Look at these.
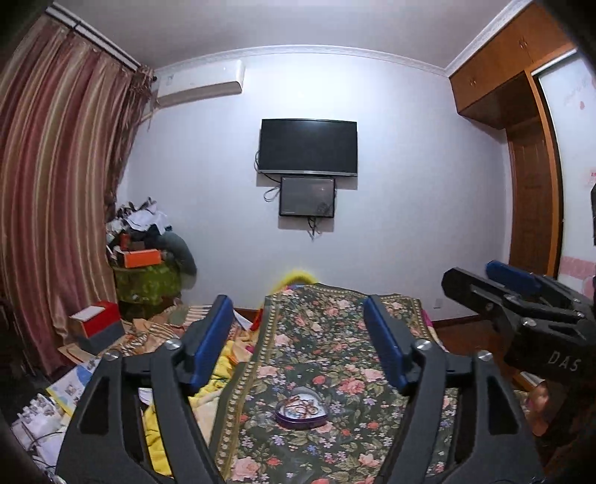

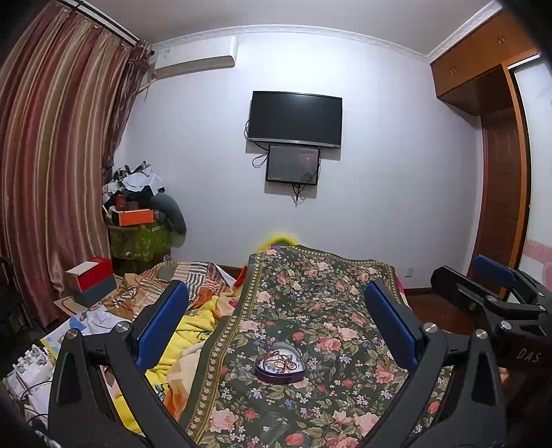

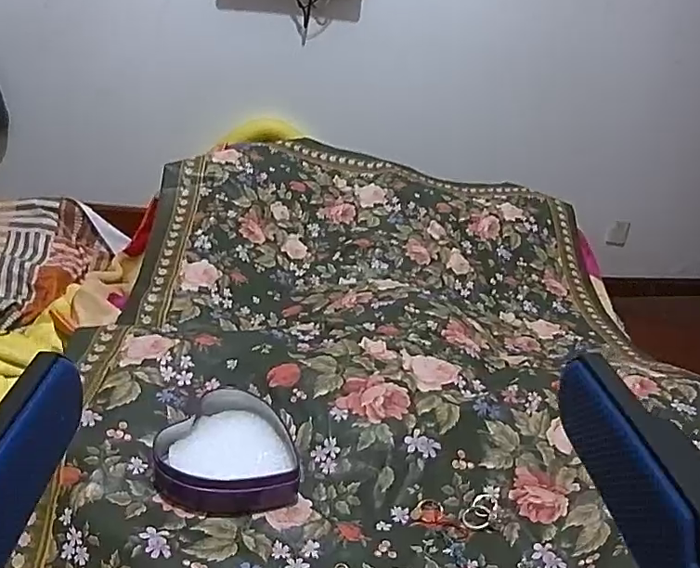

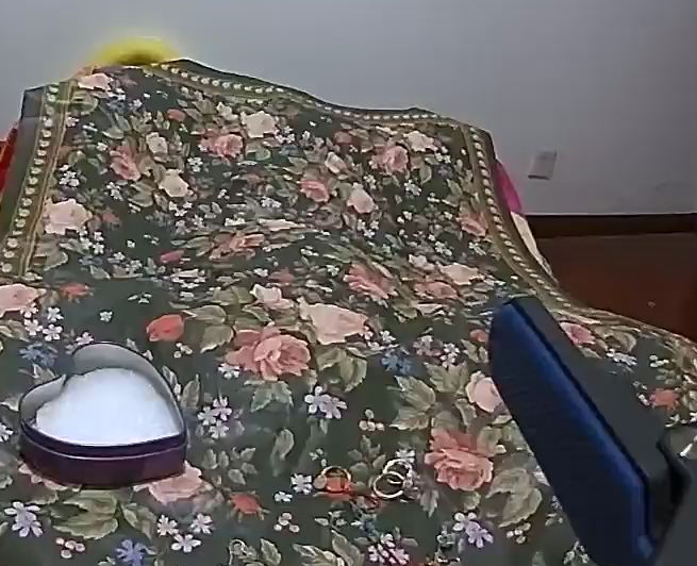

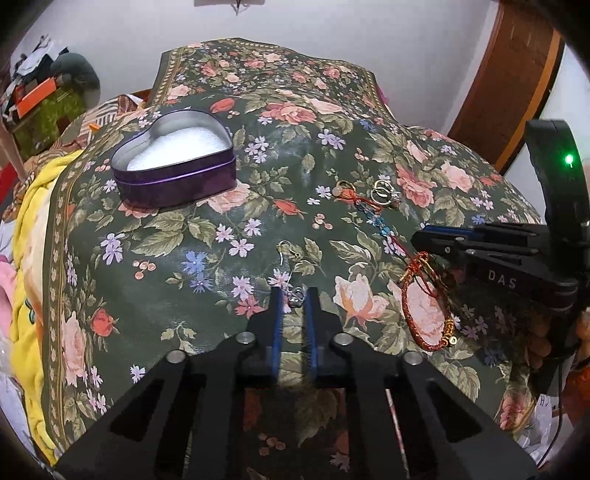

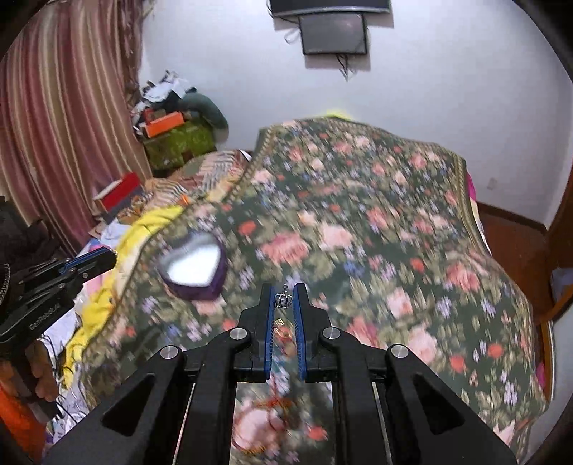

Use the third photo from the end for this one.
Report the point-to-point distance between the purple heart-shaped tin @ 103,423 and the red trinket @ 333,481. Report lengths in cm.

15

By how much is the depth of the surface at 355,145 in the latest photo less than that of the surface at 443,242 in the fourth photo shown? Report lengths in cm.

26

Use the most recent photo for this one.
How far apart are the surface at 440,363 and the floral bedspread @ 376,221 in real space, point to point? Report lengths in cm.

28

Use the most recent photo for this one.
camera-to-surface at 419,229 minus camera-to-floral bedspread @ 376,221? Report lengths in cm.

6

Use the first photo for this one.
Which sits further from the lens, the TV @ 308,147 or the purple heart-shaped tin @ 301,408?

TV

